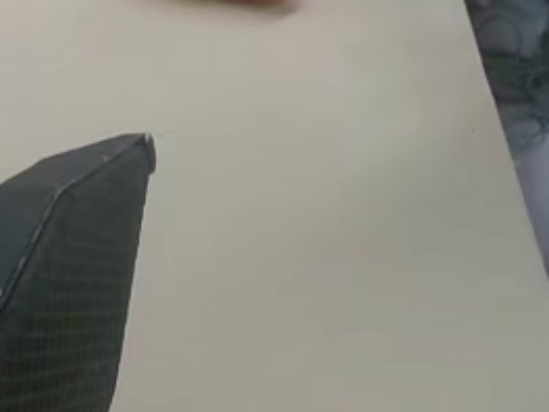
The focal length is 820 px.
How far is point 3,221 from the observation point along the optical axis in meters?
0.075

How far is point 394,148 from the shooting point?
0.392 m

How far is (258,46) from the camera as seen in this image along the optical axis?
477 mm

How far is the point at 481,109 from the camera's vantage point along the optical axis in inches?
16.84

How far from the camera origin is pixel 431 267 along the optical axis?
32.4 cm

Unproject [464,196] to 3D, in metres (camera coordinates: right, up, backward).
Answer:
(0.085, 0.004, -0.364)

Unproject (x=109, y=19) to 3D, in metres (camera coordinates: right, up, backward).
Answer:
(-0.101, 0.114, -0.503)

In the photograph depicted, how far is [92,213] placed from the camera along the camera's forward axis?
0.083 m

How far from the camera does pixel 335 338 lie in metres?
0.293

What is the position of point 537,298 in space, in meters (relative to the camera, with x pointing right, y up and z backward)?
(0.099, -0.035, -0.311)

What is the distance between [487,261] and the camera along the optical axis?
329 millimetres

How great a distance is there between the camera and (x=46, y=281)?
7.2 cm
